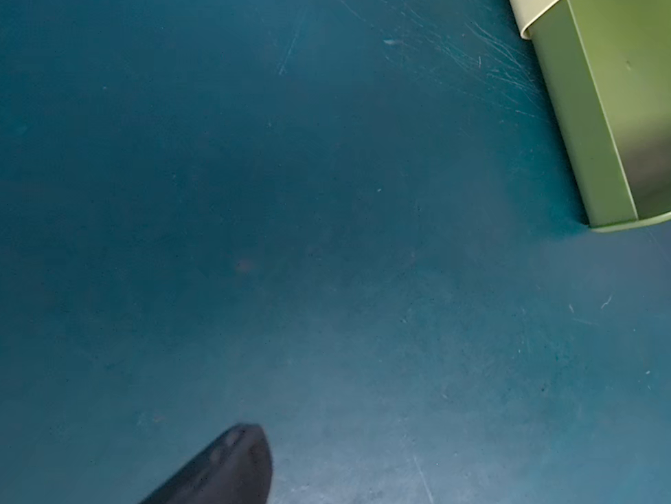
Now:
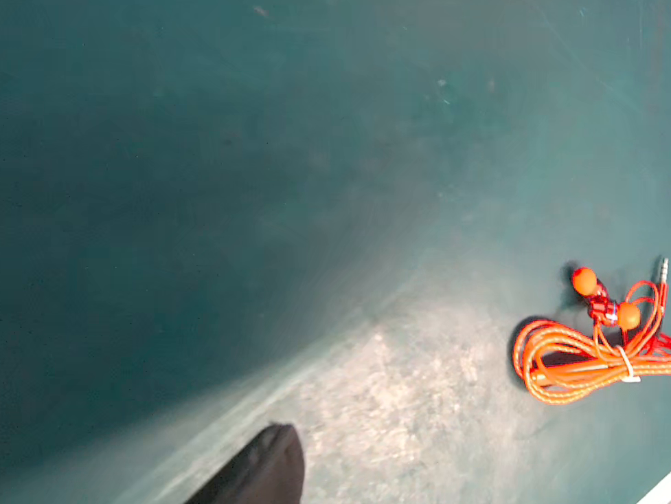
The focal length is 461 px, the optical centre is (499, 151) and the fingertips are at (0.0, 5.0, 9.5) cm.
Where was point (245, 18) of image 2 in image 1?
[563, 311]
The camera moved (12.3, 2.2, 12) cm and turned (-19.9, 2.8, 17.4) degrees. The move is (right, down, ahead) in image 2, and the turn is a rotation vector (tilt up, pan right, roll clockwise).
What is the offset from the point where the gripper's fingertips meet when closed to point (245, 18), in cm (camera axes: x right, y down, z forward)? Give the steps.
In image 1: (563, 311)
Lens distortion: small
Without the rotation = (563, 311) rotated by (19.9, -2.8, -17.4) degrees = (557, 125)
Shift in x = 557 - 245 = 312 px
Pixels from centre = 557 - 499 = 58 px
Depth = (focal length * move right - pixels from centre * move ahead) / shift = (461 * 12.3 - 58 * 12) / 312 = (5670.3 - 696) / 312 = 4974.3 / 312 = 15.9 cm
Right of the camera ≈ -8.8 cm
Down from the camera ≈ -4.3 cm
Offset = (right, down, depth) - fingertips = (-8.8, -4.3, 15.9) - (0.0, 5.0, 9.5) = (-8.8, -9.3, 6.4) cm
Is that point where the fingertips would close? no
